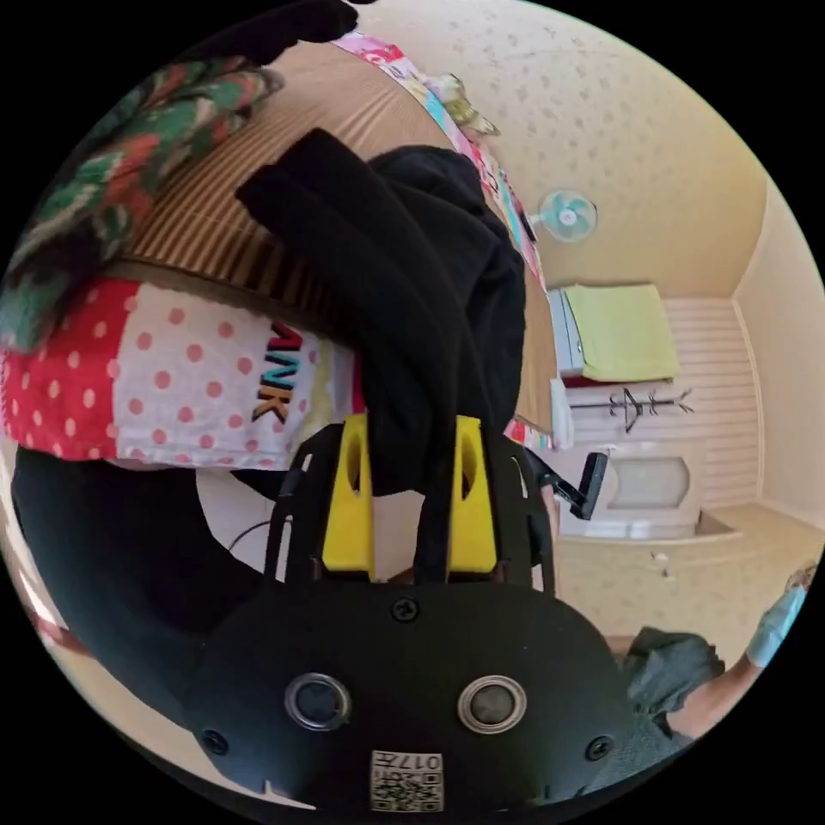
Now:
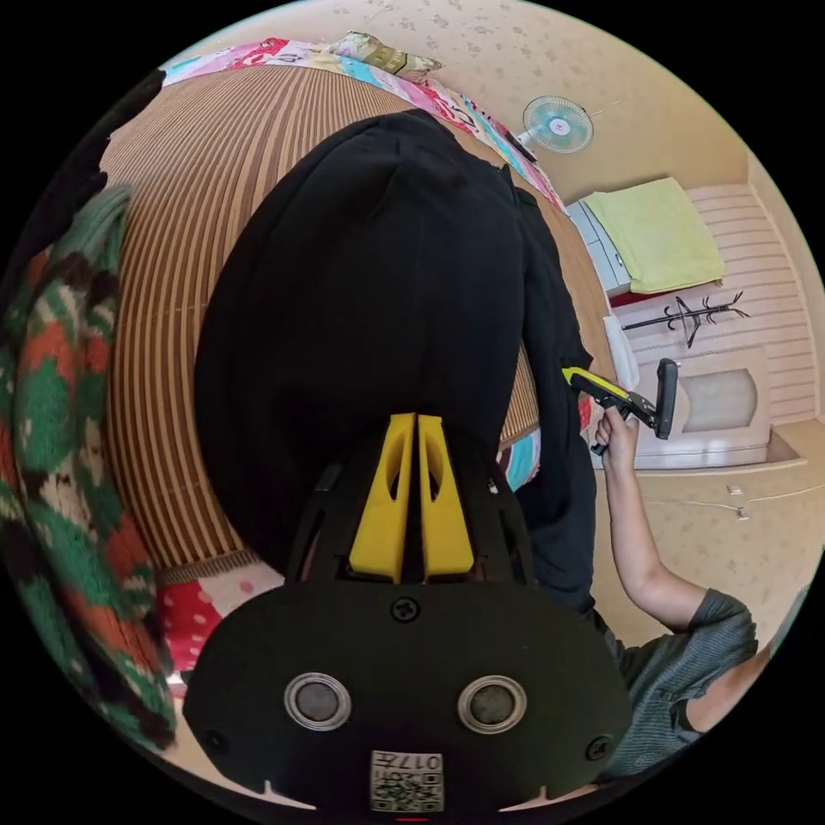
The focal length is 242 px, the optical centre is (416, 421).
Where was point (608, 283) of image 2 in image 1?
[563, 363]
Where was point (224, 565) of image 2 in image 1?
[173, 290]
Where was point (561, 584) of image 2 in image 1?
hidden
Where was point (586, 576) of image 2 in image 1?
hidden
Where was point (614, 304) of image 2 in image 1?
[563, 386]
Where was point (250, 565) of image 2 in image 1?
[194, 304]
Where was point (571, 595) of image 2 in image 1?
hidden
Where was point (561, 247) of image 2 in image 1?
[529, 307]
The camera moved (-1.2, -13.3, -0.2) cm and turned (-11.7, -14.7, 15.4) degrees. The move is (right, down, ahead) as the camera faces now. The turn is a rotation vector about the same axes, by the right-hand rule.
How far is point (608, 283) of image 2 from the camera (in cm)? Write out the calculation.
Same point in image 1: (563, 363)
Lens distortion: too large to triangulate
Estimated depth ~ 127.8 cm
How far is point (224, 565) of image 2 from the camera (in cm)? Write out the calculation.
Same point in image 1: (173, 290)
Lens distortion: too large to triangulate
Estimated depth ~ 9.6 cm
